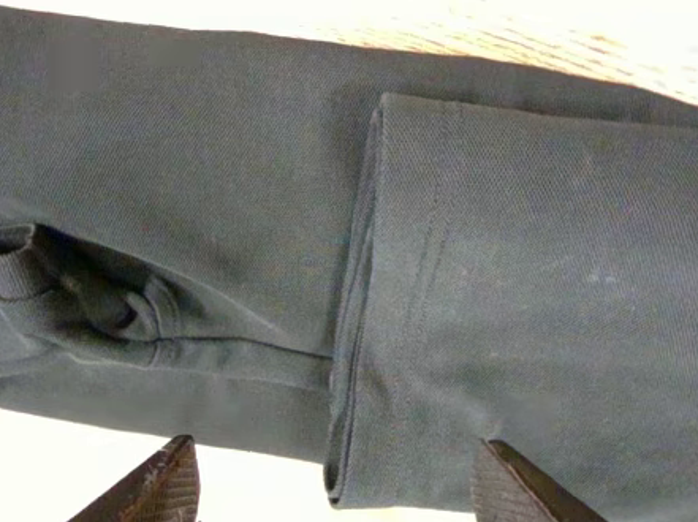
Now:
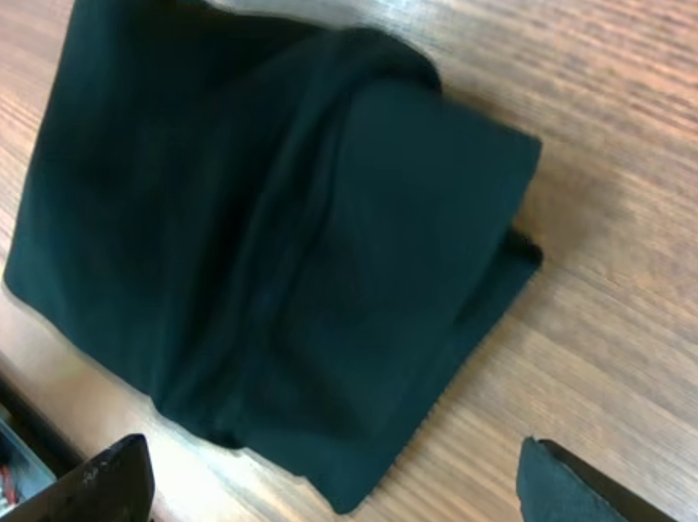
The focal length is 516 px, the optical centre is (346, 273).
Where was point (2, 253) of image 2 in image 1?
out of view
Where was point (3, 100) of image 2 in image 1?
out of view
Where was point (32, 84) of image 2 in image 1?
out of view
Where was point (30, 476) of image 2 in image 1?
out of view
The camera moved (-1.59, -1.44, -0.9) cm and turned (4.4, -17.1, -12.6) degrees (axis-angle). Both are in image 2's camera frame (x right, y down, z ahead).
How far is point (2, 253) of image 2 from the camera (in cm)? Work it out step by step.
Same point in image 1: out of view, so can't triangulate
Depth ≈ 37.4 cm
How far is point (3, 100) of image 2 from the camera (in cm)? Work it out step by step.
Same point in image 1: out of view, so can't triangulate
Depth ≈ 33.1 cm
